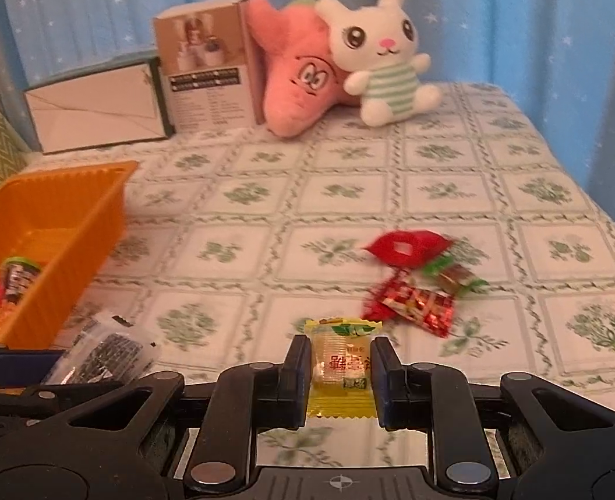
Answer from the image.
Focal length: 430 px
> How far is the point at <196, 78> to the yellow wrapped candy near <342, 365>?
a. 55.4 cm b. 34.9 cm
a
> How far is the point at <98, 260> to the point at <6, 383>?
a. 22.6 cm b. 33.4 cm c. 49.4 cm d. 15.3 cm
a
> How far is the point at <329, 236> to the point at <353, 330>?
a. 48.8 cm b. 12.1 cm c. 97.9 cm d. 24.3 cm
d
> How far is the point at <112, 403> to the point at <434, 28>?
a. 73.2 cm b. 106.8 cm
a
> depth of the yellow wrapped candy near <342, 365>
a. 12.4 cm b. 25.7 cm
a
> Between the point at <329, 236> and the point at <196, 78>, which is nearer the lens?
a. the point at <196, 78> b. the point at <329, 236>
b
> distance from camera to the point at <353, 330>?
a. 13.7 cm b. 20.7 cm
a
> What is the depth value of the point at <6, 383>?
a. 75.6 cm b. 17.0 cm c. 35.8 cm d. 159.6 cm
b
